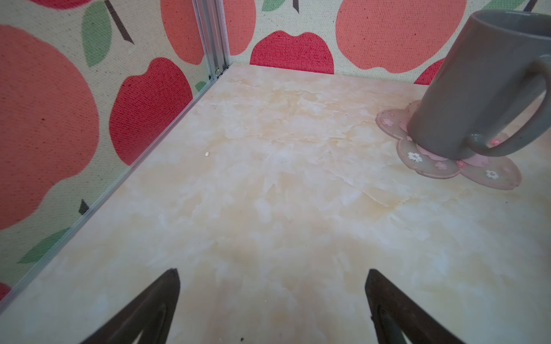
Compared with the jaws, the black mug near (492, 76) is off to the right.
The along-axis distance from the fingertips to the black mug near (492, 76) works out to 0.117 m.
